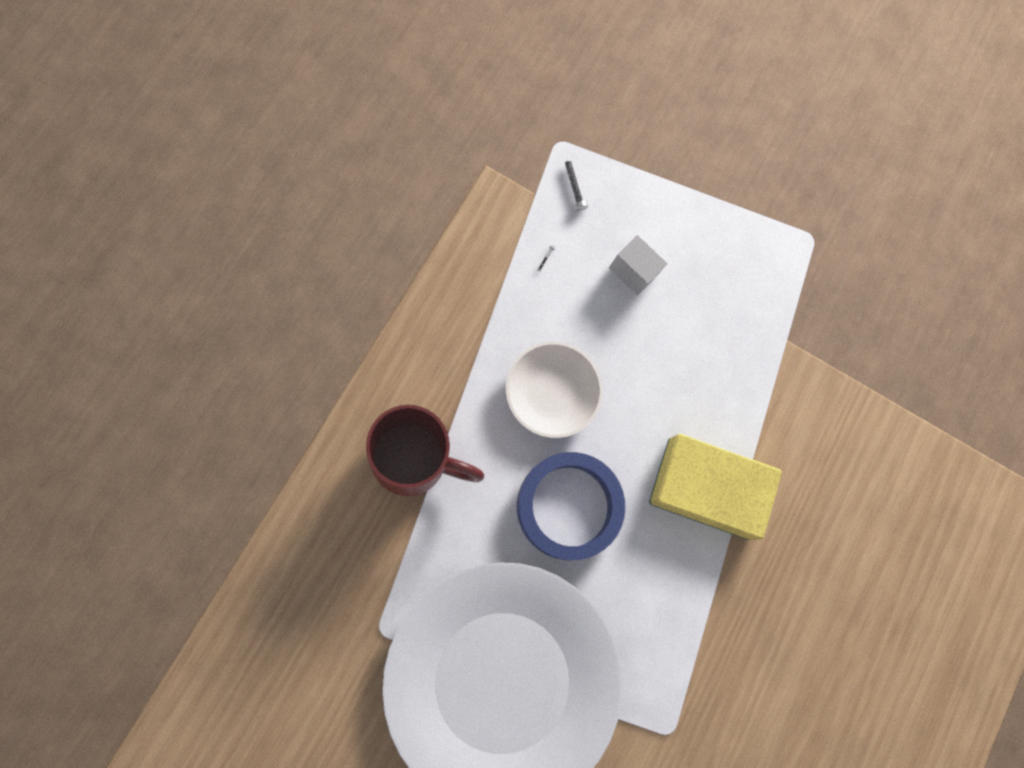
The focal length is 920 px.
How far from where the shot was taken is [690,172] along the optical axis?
1958 mm

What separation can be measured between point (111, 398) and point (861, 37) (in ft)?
5.811

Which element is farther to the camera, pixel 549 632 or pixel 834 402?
pixel 834 402

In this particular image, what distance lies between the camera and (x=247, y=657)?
834 millimetres

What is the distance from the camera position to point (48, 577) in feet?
5.455

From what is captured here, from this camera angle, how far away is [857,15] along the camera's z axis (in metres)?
2.079

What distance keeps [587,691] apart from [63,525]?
1.220 metres

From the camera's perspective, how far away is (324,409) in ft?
5.826

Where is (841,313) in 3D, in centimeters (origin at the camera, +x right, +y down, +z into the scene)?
(69.2, -14.8, 193.3)

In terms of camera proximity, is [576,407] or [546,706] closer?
[546,706]

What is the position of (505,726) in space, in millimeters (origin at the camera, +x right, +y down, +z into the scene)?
(-6, 313, 841)

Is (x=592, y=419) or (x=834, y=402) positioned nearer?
(x=592, y=419)

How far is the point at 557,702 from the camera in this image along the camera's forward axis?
0.850m

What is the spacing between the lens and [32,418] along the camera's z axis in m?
1.713

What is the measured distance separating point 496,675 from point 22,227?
1437mm

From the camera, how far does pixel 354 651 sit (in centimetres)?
84.5

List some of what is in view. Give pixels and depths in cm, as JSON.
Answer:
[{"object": "mug", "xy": [413, 451], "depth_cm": 88.0}]

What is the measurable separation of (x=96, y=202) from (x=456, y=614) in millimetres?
1349
